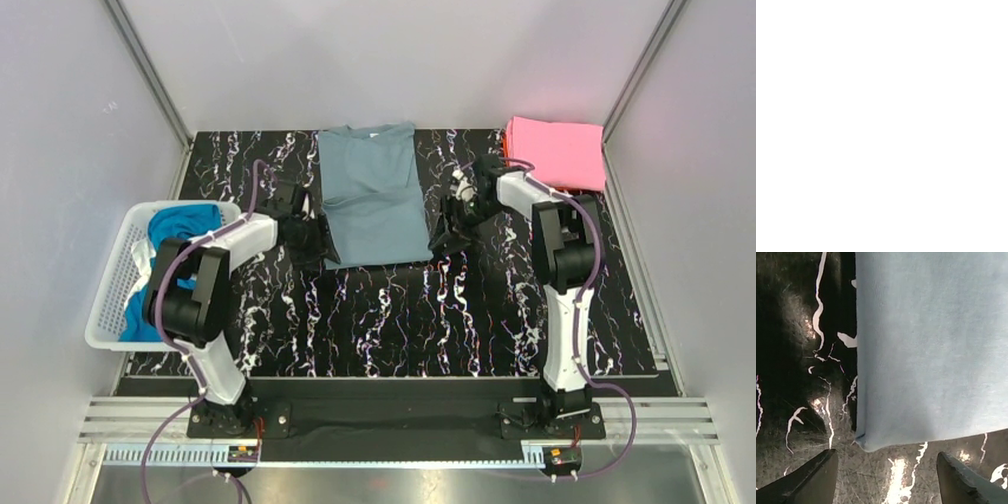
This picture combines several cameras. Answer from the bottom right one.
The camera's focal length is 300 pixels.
Prompt: Tell me the distance from the camera to the shirt @ x=972, y=335.
A. 8.7 cm
B. 5.5 cm
C. 13.6 cm
D. 3.5 cm
Response: C

Prompt: Would the gripper have to move left or right to meet the shirt @ x=972, y=335?
A. left
B. right
Response: B

